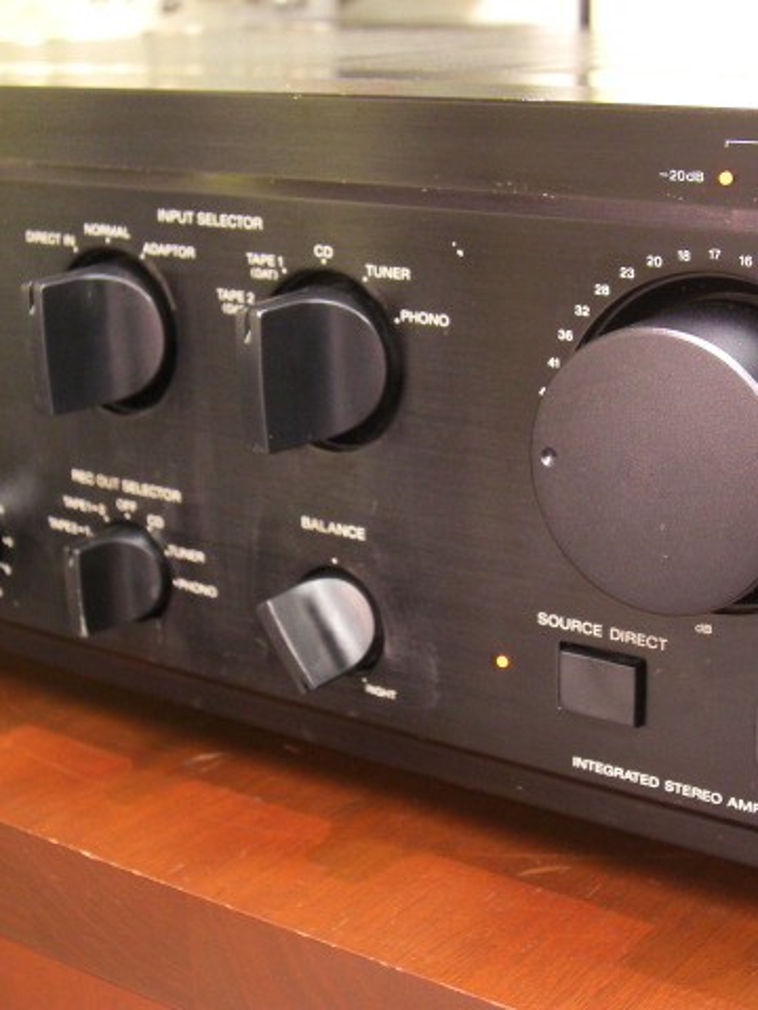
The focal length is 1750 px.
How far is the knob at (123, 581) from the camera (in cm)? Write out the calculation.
Endpoints: (115, 525), (115, 629)
True span ≈ 2.2 cm
Apparent span = 629 − 525 = 104 px
Depth = focal length × true span / apparent span = 1750 × 2.2 / 104 = 37.0 cm
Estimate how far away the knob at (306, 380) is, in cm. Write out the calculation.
Endpoints: (314, 284), (314, 446)
True span ≈ 3.0 cm
Apparent span = 446 − 284 = 162 px
Depth = focal length × true span / apparent span = 1750 × 3.0 / 162 = 32.4 cm
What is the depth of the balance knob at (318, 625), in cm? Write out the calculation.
Endpoints: (276, 653), (372, 603)
True span ≈ 2.1 cm
Apparent span = √((372 − 276)² + (653 − 603)²) = 108 px
Depth = focal length × true span / apparent span = 1750 × 2.1 / 108 = 34.0 cm
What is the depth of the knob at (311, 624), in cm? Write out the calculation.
Endpoints: (275, 651), (372, 603)
True span ≈ 2.1 cm
Apparent span = √((372 − 275)² + (651 − 603)²) = 108 px
Depth = focal length × true span / apparent span = 1750 × 2.1 / 108 = 34.0 cm
